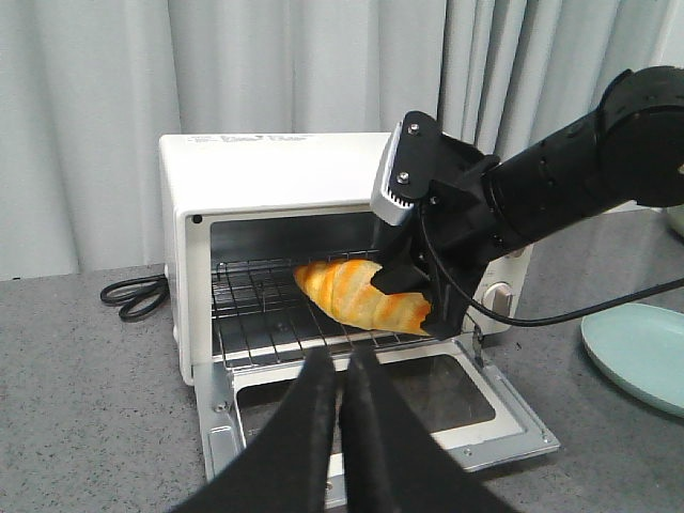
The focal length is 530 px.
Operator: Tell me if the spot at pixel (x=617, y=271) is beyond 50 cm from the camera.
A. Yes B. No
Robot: A.
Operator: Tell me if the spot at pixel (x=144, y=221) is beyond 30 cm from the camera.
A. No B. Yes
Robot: B.
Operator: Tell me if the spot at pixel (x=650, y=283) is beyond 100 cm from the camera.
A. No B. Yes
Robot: A.
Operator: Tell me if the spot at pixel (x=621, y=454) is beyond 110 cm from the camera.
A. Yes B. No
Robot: B.
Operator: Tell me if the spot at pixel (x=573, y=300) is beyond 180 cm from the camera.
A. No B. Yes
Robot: A.
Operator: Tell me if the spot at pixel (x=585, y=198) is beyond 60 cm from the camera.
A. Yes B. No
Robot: B.
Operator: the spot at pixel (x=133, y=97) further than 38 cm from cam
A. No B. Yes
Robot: B.
